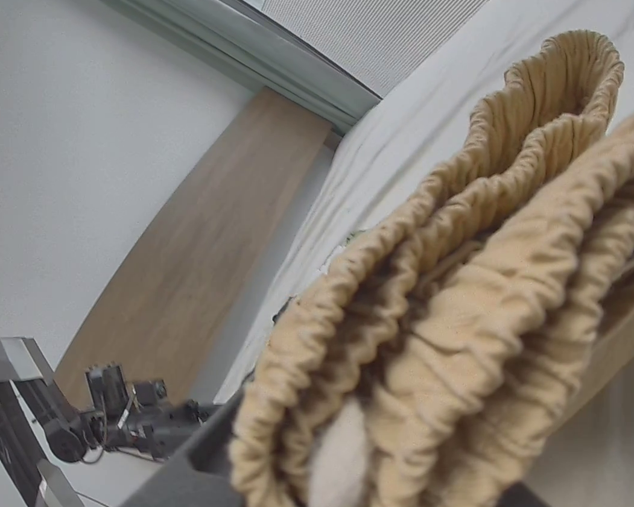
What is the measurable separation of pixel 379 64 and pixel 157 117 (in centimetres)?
98.3

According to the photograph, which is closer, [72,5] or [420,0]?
[420,0]

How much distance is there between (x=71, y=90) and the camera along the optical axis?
1.006m

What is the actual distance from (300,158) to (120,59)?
3.214 feet

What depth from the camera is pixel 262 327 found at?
0.920 m

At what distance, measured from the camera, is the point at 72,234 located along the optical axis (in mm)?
937

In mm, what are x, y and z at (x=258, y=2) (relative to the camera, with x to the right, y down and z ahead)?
(-280, -1106, 1113)

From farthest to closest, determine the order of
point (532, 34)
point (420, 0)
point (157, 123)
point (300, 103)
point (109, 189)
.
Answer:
point (300, 103)
point (157, 123)
point (109, 189)
point (420, 0)
point (532, 34)

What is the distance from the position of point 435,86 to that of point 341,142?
762 millimetres

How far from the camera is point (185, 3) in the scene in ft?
3.352

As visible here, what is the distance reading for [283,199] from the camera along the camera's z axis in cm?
124.0

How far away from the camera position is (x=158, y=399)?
38.5cm

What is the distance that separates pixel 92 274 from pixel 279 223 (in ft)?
2.295

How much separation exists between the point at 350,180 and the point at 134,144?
875mm

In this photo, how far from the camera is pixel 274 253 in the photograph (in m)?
1.176

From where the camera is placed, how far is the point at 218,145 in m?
1.198

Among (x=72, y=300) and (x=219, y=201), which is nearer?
(x=72, y=300)

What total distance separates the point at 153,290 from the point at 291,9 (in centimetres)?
124.7

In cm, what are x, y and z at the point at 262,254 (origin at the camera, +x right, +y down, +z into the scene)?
(-19.9, 0.5, 115.0)

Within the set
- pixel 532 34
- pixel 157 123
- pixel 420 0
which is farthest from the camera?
pixel 157 123

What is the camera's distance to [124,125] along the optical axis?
109.4 centimetres

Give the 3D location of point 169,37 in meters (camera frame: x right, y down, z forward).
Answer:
(-0.751, -1.030, 1.224)

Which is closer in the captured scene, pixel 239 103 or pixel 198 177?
pixel 198 177
